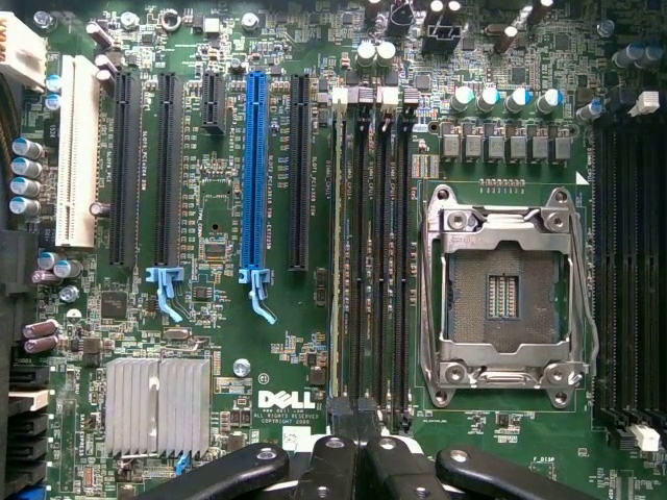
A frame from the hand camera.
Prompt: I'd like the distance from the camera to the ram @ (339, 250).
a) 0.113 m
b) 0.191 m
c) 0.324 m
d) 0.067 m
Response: b)

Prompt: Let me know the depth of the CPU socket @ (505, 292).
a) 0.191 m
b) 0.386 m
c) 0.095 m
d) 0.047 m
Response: a)

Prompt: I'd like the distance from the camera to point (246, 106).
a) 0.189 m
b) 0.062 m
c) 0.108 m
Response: a)

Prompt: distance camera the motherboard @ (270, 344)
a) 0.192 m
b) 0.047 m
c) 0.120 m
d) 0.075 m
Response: a)

